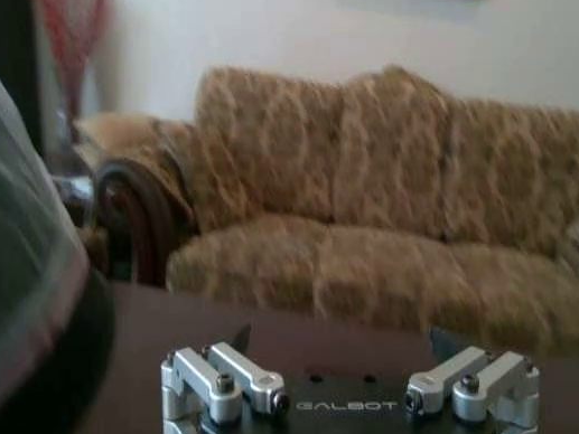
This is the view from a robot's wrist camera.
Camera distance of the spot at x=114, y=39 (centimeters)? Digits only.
220.7

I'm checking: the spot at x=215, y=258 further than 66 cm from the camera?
Yes.

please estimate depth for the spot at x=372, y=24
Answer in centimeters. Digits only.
191.0

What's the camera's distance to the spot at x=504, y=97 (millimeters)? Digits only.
1831

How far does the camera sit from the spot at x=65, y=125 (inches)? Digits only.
83.3

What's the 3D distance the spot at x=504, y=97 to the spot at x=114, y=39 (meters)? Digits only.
2.214

